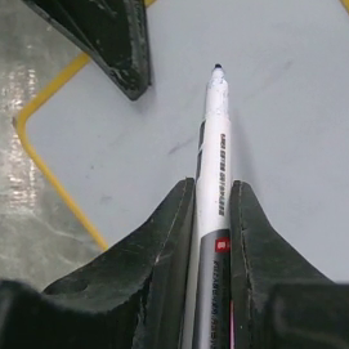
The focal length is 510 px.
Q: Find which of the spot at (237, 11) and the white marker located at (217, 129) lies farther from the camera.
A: the spot at (237, 11)
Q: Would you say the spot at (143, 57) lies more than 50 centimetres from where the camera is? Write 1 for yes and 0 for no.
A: 0
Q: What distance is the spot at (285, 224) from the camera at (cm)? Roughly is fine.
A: 23 centimetres
